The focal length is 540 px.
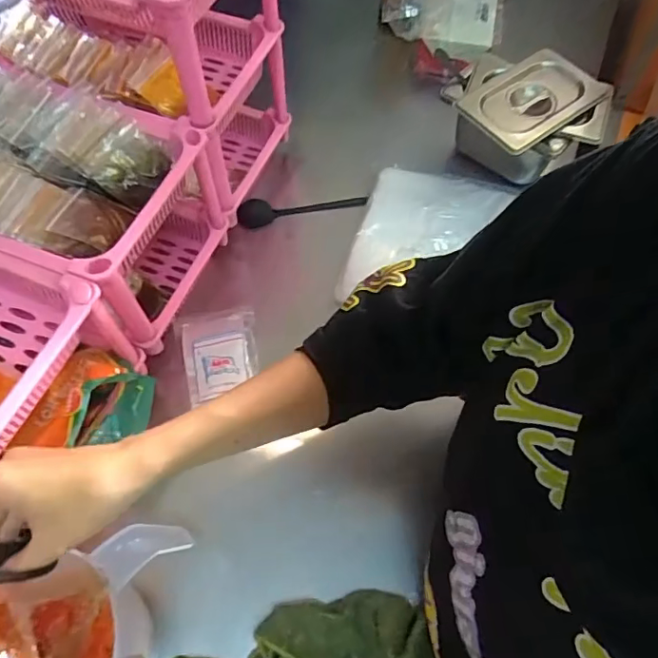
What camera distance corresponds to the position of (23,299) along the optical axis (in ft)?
1.731

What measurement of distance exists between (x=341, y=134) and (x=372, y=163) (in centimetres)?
9.0

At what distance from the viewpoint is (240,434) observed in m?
0.378

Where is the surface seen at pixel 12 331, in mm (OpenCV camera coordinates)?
(-304, 2, 516)

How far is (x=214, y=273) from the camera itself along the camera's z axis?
777mm

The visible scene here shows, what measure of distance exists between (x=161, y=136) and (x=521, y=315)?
0.440 metres

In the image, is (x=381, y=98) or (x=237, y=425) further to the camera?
(x=381, y=98)

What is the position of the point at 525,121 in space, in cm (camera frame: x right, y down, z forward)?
(24.7, -26.2, 67.5)

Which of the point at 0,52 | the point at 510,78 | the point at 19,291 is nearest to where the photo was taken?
the point at 19,291

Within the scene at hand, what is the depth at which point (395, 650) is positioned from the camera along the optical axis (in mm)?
470

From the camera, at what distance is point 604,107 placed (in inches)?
26.73

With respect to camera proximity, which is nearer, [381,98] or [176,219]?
[176,219]

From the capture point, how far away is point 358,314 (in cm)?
40.6

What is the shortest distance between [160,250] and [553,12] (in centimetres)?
94.2

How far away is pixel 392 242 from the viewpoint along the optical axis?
2.303ft

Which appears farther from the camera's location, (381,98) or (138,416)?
(381,98)

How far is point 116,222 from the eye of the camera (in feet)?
1.789

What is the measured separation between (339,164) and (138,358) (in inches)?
17.93

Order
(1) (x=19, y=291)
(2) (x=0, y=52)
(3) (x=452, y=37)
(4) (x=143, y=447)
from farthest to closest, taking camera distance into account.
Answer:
1. (3) (x=452, y=37)
2. (2) (x=0, y=52)
3. (1) (x=19, y=291)
4. (4) (x=143, y=447)

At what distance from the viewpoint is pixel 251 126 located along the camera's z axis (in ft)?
2.633

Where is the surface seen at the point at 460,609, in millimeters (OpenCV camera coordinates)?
(89, 191, 363)

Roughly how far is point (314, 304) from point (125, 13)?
48.3cm

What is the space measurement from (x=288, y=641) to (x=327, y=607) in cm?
4.6
